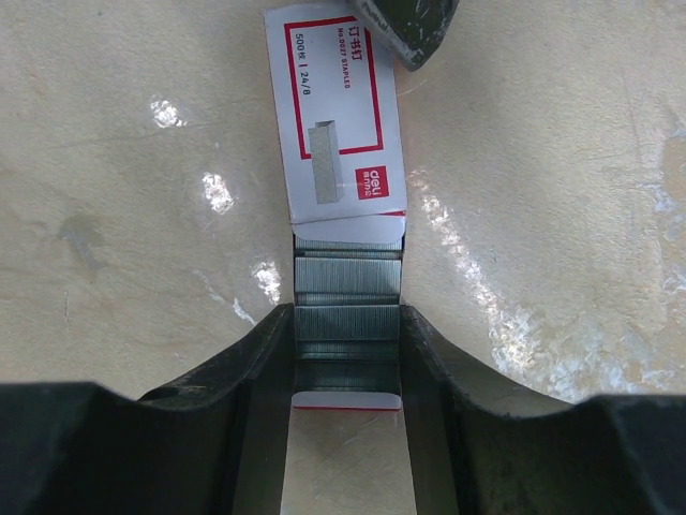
Query: For the spot at pixel x=49, y=102 and the spot at pixel x=496, y=427, how much farther from the camera is the first?
A: 180 millimeters
B: 53 millimeters
C: 98 millimeters
Result: C
Query: For the spot at pixel x=586, y=269 and the spot at pixel x=310, y=119, how much farther from the camera is the first?
A: 43 millimeters
B: 87 millimeters
C: 11 millimeters
D: 21 millimeters
Result: D
Query: How far into the scene is the spot at pixel x=292, y=303, counting from the camera?
A: 78 millimeters
B: 144 millimeters
Result: B
Query: What's the camera depth reading for the spot at pixel x=423, y=114?
A: 74 millimeters
B: 145 millimeters
Result: B
Query: Using depth, how far is the spot at pixel x=496, y=427 from the spot at pixel x=423, y=114?
A: 76 millimeters
B: 120 millimeters
Result: B
